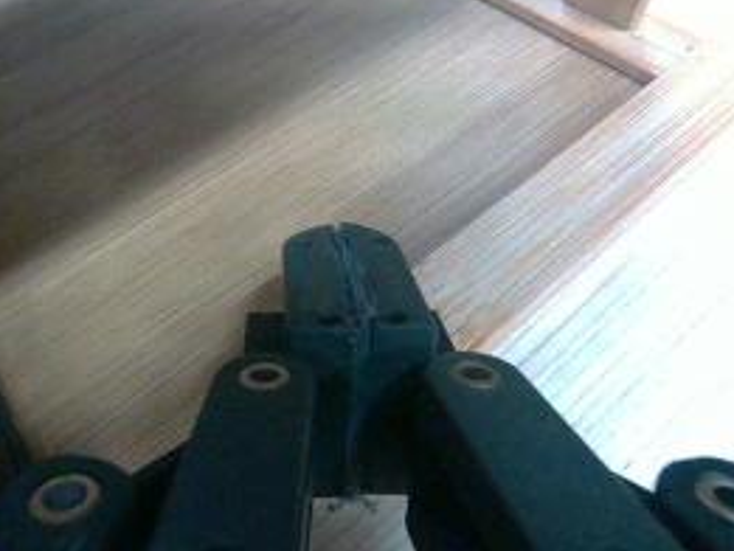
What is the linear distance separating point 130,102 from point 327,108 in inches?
2.05

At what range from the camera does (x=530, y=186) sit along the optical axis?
0.447 ft

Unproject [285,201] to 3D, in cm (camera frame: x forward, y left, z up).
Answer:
(13.8, 1.9, 1.7)

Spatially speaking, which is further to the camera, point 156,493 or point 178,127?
point 178,127

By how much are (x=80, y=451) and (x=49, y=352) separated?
0.072 ft

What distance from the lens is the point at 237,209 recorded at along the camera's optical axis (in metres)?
0.136

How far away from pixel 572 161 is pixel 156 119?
100 mm

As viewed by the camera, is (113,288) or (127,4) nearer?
(113,288)

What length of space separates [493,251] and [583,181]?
0.028m

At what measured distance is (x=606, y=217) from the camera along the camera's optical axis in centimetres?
13.3

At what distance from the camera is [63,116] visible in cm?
15.0

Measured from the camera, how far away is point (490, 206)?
13.9 cm

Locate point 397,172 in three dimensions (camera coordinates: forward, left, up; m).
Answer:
(0.143, -0.007, 0.024)

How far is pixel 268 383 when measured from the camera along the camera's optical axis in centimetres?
7.2

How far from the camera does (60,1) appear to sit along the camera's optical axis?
0.177 metres

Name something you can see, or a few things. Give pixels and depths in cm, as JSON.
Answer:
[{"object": "bottom shelf", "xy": [217, 136], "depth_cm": 14.8}]

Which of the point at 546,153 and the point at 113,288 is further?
the point at 546,153

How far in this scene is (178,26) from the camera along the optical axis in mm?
171
